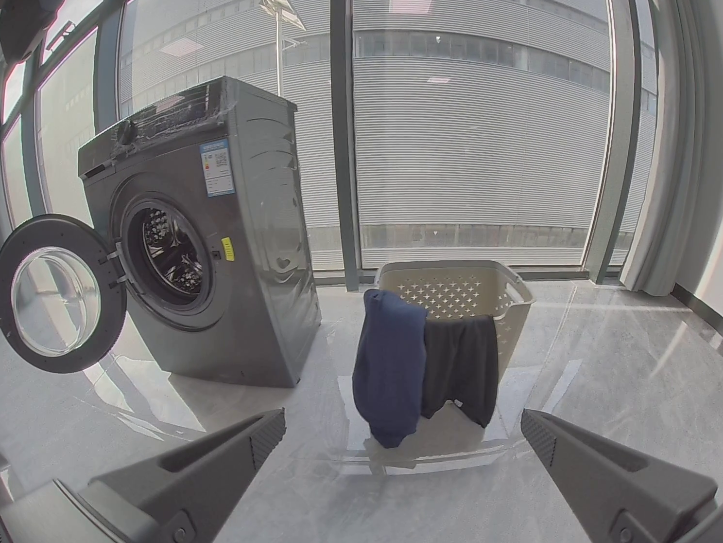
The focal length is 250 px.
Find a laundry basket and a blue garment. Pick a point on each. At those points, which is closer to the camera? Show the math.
Laundry basket: at (452, 289), depth ~ 78.1 cm
Blue garment: at (391, 349), depth ~ 50.8 cm
Comparison: 50.8 < 78.1
Closer: blue garment
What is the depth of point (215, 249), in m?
0.51
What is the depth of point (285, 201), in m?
0.68
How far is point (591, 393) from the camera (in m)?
0.67
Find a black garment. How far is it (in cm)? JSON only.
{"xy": [462, 362], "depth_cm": 55.0}
